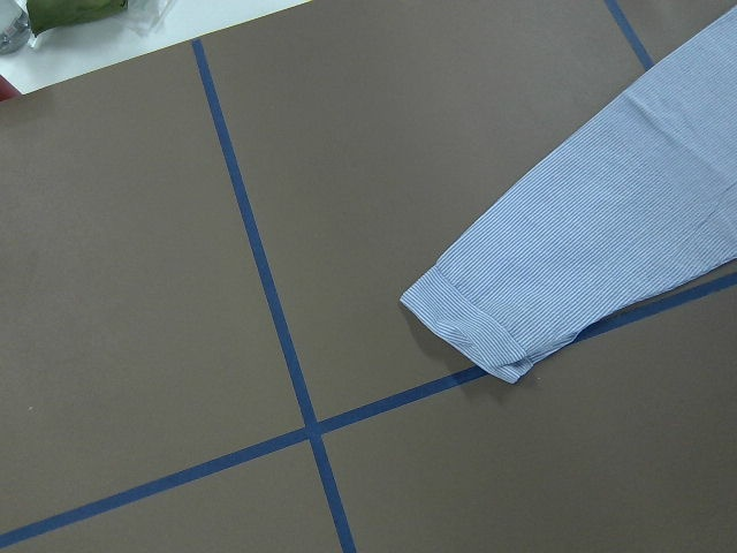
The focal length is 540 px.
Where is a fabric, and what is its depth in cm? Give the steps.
Location: (623, 216)
Endpoints: (560, 145), (679, 285)
Size in the image = √((679 - 560)² + (285 - 145)²) = 184 px
Real size ≈ 15.7 cm
Distance = focal length · real size / size in the image = 540 · 15.7 / 184 = 46.1 cm
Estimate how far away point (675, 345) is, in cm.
43.6
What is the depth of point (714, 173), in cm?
47.3
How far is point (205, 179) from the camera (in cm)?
49.4
